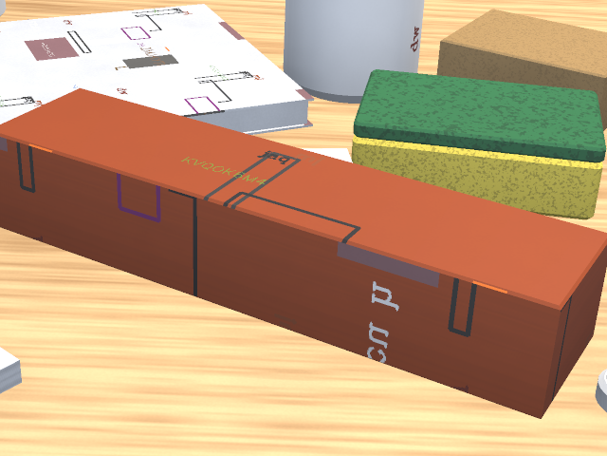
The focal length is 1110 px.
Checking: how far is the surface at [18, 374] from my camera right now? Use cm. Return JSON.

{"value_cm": 30.8}

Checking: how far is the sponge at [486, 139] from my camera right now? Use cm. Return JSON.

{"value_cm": 40.1}

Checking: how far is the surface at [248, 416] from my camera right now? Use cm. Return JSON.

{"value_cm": 30.1}

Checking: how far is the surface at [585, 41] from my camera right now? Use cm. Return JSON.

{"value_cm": 49.9}

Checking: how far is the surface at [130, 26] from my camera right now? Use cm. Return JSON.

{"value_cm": 54.5}

